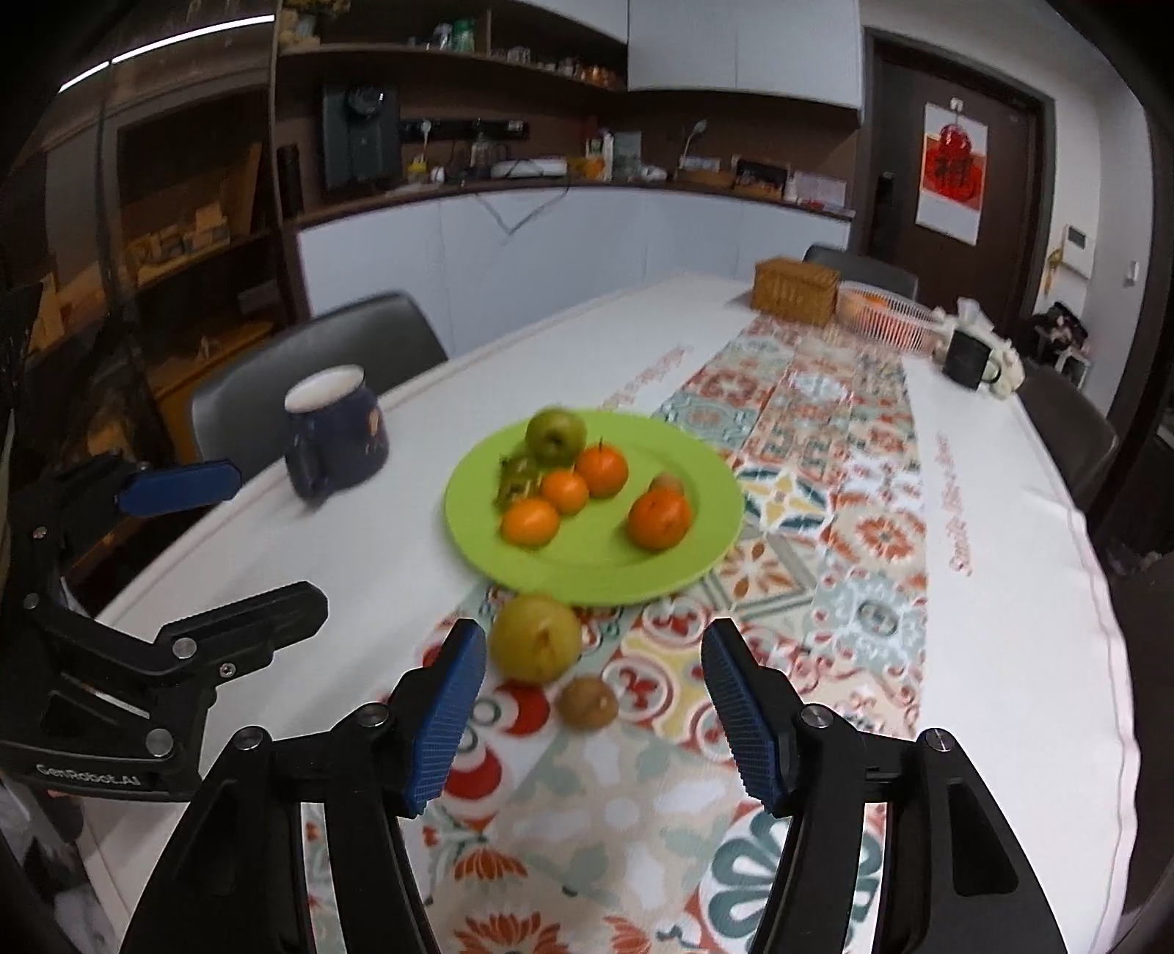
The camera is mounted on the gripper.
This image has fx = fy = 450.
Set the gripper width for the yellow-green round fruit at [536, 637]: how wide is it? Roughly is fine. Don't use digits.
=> Five centimetres
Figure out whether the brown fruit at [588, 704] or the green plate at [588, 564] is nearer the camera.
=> The brown fruit
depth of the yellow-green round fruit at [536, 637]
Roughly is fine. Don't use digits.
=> Twenty-one centimetres
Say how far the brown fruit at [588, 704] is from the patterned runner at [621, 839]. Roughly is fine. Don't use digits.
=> Seven centimetres
